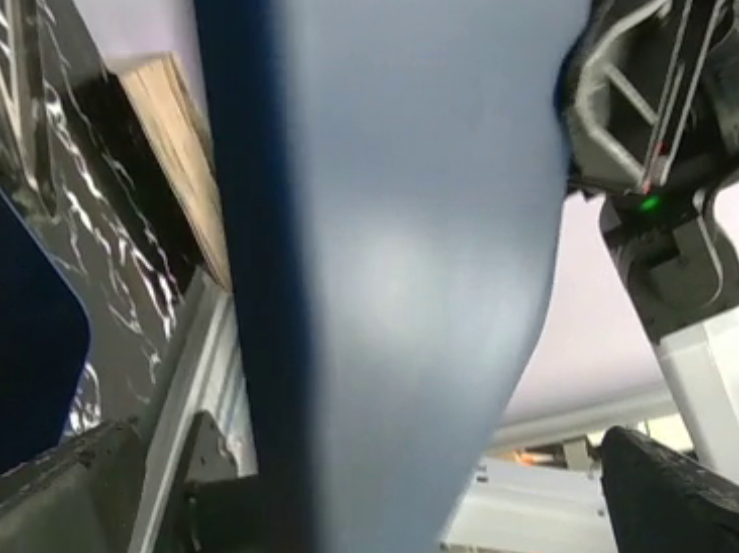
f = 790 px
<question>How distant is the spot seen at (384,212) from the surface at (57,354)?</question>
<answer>Estimated: 31.7 centimeters.</answer>
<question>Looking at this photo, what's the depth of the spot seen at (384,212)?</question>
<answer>Roughly 12.1 centimeters.</answer>
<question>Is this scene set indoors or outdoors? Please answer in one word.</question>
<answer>Indoors</answer>
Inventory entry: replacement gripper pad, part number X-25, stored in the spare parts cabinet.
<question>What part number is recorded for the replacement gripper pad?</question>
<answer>X-25</answer>
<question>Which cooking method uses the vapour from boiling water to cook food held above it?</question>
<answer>Steaming</answer>
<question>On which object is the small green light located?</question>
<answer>The small green light is on the black mechanical device at the right.</answer>
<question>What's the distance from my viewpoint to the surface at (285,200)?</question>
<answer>It's roughly 9.5 centimeters from the lens.</answer>
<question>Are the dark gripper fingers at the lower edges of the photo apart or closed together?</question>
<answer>The gripper fingers are apart.</answer>
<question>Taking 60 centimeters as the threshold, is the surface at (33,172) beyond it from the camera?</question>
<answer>No.</answer>
